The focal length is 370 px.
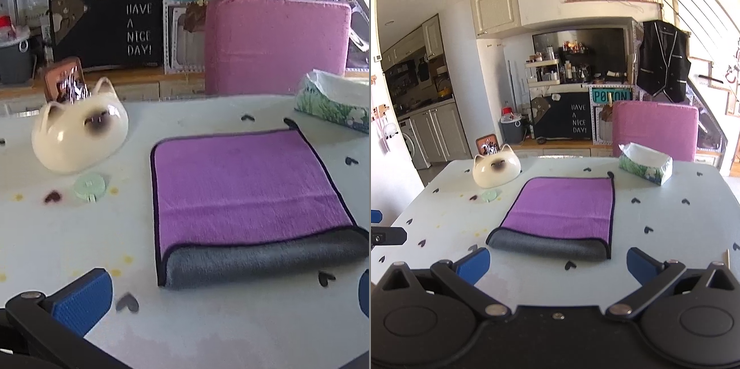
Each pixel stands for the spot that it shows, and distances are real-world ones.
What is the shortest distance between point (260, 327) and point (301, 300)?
65mm

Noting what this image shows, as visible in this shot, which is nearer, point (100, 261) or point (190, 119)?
point (100, 261)

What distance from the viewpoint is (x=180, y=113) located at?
752 mm

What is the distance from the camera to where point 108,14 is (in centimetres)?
179.1

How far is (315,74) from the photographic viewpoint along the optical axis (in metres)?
0.715

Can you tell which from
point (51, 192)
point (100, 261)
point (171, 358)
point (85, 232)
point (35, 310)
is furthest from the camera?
point (51, 192)

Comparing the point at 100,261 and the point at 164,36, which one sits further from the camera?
the point at 164,36

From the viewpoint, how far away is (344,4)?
1615mm

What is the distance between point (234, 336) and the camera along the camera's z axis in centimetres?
39.4

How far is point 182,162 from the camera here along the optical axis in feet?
2.047

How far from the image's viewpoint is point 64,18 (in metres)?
1.781

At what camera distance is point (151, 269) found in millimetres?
466

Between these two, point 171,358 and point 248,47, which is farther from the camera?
point 248,47

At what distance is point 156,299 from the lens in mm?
433

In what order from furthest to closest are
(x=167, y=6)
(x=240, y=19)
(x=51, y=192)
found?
(x=167, y=6)
(x=240, y=19)
(x=51, y=192)

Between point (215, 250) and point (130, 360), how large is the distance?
175 mm

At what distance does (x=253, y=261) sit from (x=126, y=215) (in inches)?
7.79

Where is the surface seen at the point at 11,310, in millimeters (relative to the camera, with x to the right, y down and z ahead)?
(-48, 34, 90)

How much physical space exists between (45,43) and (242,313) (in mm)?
2026

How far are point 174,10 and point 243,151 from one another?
4.507 feet

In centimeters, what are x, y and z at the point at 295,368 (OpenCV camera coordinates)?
(11.5, 20.2, 35.8)

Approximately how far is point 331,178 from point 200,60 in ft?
4.903

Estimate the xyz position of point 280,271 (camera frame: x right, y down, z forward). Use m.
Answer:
(0.120, 0.112, 0.456)
